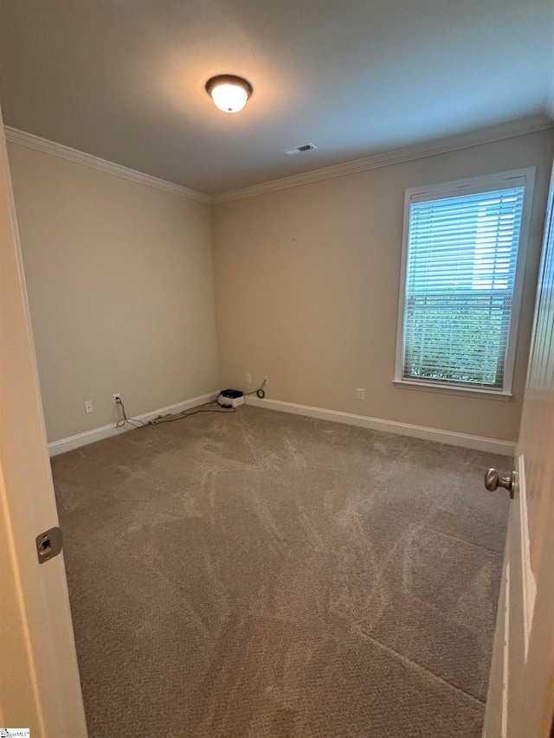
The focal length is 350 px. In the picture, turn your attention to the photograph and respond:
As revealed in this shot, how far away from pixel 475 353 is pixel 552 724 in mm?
3202

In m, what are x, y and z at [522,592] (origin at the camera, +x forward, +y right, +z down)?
(0.50, 0.35, 0.32)

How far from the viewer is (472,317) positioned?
9.96ft

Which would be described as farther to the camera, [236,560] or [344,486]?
[344,486]

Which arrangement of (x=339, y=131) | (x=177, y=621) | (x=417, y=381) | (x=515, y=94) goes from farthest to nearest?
(x=417, y=381) > (x=339, y=131) > (x=515, y=94) > (x=177, y=621)

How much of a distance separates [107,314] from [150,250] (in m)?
0.86

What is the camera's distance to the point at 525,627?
0.45m

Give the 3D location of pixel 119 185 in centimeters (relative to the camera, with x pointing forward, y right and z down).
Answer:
(341, -155, -179)

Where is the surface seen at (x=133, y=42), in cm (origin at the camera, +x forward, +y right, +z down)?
(180, -74, -169)

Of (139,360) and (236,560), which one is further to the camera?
(139,360)

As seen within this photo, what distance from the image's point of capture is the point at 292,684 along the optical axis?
1259 millimetres

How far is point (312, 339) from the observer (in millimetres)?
3951

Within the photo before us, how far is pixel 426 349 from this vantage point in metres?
3.30

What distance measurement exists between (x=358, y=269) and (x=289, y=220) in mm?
999

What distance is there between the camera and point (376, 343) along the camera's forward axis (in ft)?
11.6

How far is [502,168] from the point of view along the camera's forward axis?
274 cm

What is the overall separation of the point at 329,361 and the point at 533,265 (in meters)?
1.97

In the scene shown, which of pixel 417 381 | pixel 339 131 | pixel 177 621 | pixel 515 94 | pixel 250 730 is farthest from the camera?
pixel 417 381

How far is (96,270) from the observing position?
3.32m

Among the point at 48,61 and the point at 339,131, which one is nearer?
the point at 48,61

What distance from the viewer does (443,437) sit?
129 inches

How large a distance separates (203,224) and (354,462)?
337cm

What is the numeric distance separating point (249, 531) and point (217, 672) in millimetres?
819
